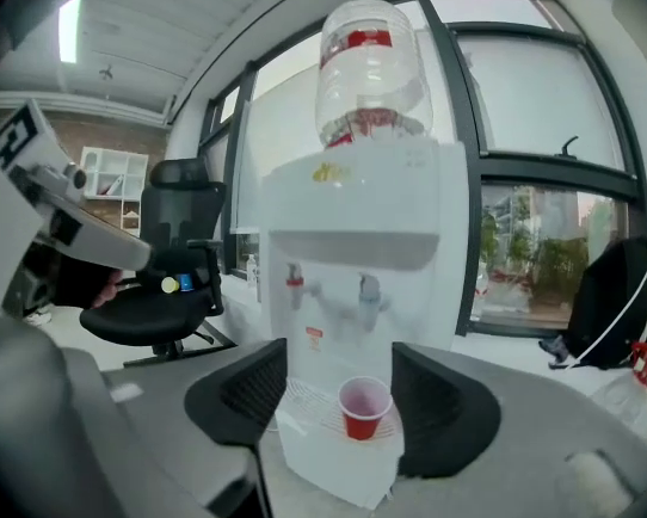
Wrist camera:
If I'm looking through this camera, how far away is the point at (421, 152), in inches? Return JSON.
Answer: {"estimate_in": 5.9}
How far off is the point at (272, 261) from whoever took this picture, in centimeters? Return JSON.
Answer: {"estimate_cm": 28.9}
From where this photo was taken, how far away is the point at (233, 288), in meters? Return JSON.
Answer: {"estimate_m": 1.120}
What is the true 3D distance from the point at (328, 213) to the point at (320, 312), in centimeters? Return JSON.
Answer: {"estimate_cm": 15.1}
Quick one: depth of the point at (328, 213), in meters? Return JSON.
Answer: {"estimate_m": 0.215}
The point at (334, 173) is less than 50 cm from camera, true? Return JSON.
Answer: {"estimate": true}
